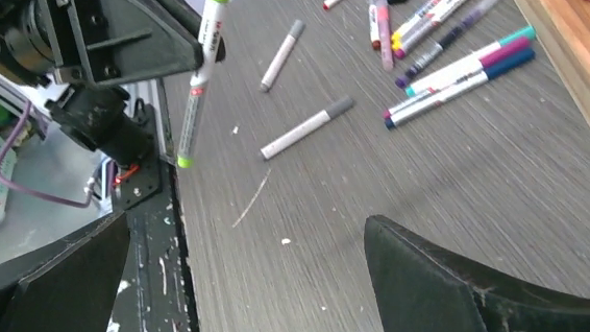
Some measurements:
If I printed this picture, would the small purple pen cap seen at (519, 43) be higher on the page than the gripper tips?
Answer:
Yep.
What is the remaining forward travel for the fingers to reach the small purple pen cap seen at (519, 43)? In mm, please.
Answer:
~247 millimeters.
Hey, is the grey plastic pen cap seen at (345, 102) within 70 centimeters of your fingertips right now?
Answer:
Yep.
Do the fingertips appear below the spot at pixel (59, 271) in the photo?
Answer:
Nope.
